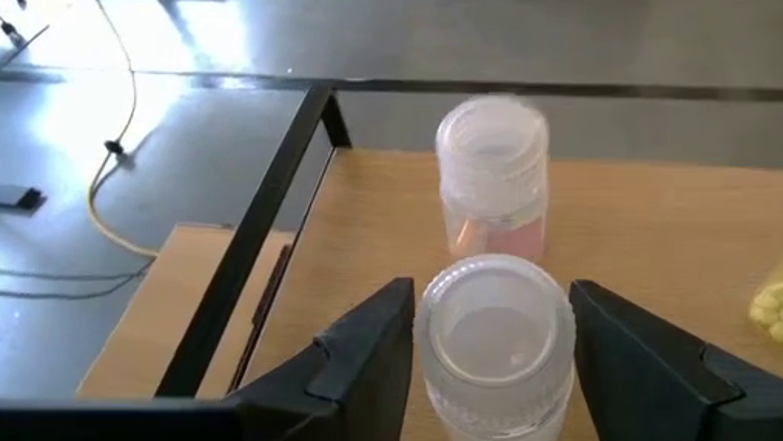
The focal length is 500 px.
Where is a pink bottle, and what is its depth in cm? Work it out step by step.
Location: (492, 175)
Edge pixels: (440, 177), (548, 179)
Span in pixels = √((548 − 440)² + (179 − 177)²) = 108 px
Actual span ≈ 3.1 cm
Depth = focal length × actual span ÷ span in pixels = 500 × 3.1 ÷ 108 = 14.4 cm
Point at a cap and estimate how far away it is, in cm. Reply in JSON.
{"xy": [440, 383], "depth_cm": 9.8}
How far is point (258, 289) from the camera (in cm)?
33.5
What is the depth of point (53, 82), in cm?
214.2
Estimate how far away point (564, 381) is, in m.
0.10
